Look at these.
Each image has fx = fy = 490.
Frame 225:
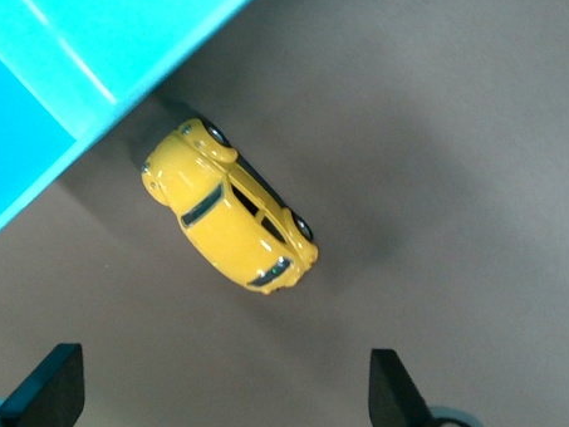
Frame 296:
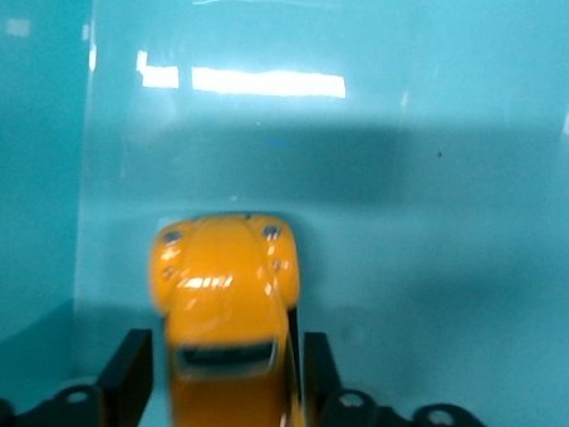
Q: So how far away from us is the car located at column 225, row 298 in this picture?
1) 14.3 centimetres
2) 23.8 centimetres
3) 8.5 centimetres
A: 1
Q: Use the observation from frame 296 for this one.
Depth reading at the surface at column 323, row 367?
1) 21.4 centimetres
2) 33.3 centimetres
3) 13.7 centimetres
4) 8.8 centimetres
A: 3
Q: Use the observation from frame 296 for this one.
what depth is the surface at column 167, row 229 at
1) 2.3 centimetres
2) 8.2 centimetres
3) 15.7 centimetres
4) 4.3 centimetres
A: 3
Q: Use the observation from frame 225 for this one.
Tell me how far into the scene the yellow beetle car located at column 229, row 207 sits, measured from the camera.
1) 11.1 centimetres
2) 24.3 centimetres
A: 2
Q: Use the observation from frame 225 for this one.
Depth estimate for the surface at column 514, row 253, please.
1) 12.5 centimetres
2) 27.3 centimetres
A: 2
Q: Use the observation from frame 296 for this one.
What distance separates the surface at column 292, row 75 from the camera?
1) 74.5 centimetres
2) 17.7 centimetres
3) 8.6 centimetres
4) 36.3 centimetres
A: 2
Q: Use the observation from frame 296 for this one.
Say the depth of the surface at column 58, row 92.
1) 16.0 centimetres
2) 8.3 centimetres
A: 1
